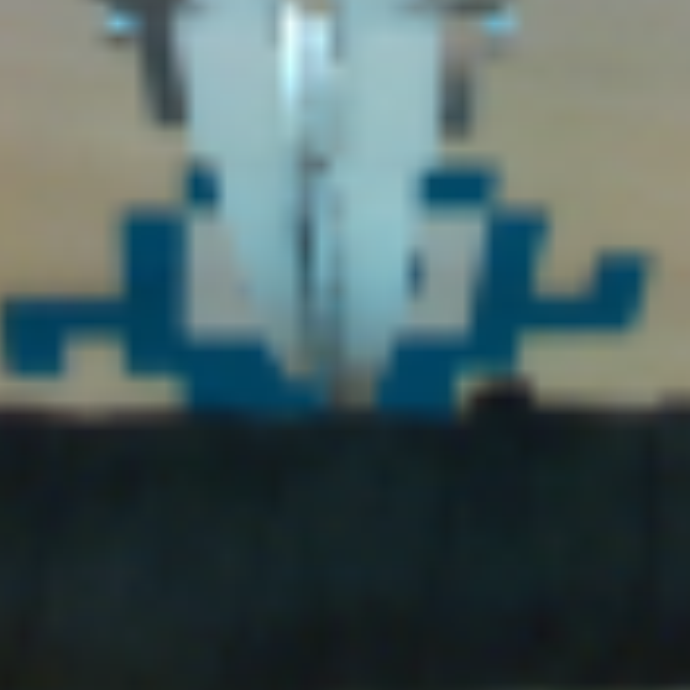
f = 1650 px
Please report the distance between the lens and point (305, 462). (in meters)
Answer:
0.159 m.
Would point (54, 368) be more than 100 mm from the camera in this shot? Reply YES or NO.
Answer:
YES.
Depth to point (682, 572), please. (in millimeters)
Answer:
156 mm.
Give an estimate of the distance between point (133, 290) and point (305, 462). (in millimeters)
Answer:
82 mm.
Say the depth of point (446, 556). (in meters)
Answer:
0.155 m.
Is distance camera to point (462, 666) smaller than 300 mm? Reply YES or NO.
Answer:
YES.
